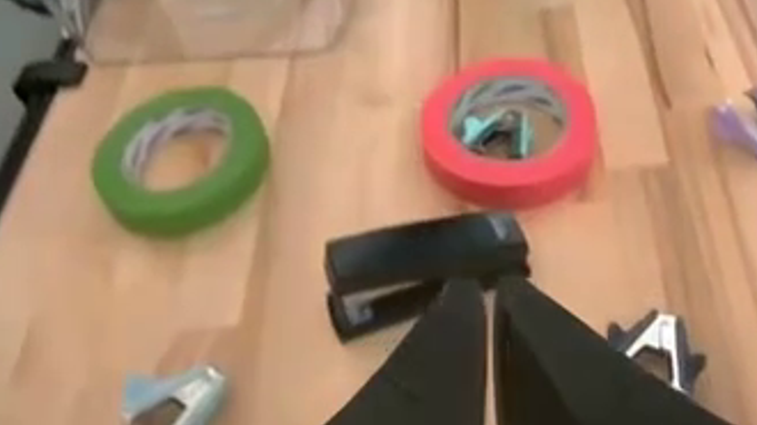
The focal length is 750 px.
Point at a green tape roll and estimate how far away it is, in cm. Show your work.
Location: (182, 210)
Opposite edges: (104, 200), (260, 122)
Apparent size = √((260 - 104)² + (200 - 122)²) = 174 px
True size ≈ 11.7 cm
Depth = focal length · true size / apparent size = 750 · 11.7 / 174 = 50.4 cm
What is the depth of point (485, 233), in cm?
42.6
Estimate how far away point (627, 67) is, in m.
0.55
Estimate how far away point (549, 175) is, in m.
0.47
